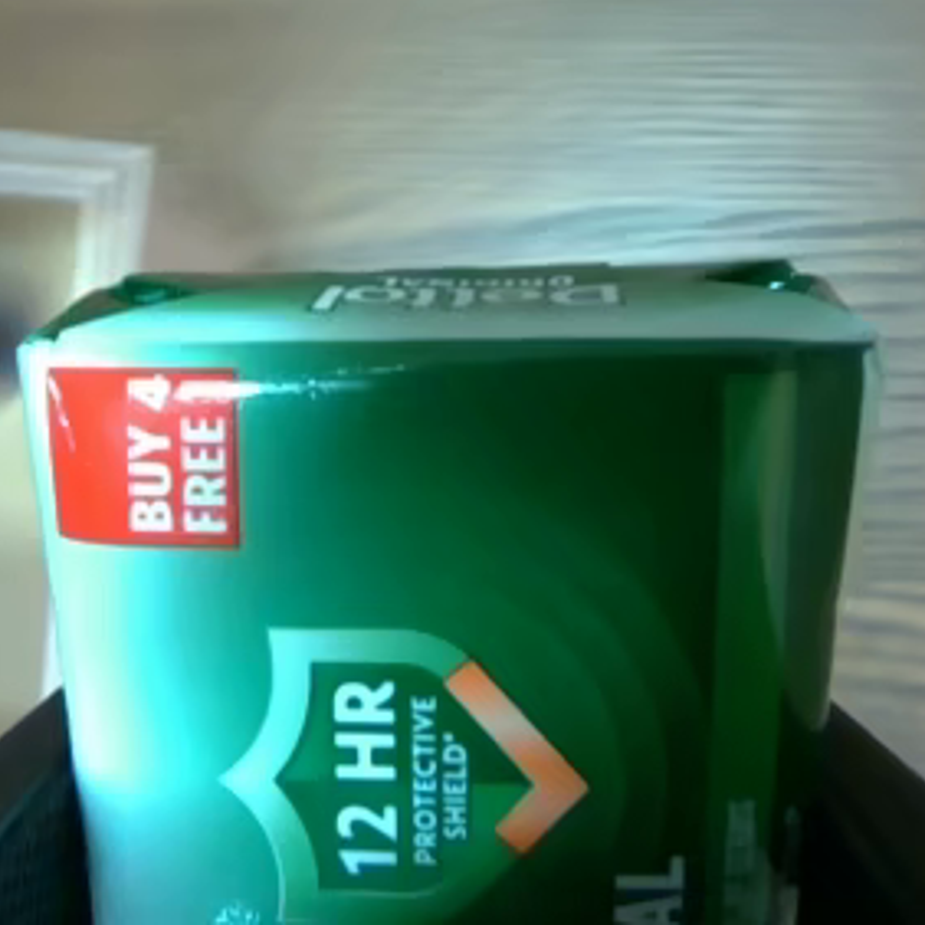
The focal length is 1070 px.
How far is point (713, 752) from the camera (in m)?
0.066
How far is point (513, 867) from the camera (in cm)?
6.8
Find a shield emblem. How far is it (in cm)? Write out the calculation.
Position in the image: (401, 779)
Opposite edges: (224, 777), (578, 777)
Apparent size = 578 - 224 = 354 px
Actual size ~ 2.3 cm
Depth = focal length * actual size / apparent size = 1070 * 2.3 / 354 = 7.0 cm
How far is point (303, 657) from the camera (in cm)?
6.6
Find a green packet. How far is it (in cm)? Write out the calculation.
Position in the image: (454, 496)
Opposite edges: (54, 593), (838, 593)
Apparent size = 838 - 54 = 784 px
Actual size ~ 4.9 cm
Depth = focal length * actual size / apparent size = 1070 * 4.9 / 784 = 6.7 cm
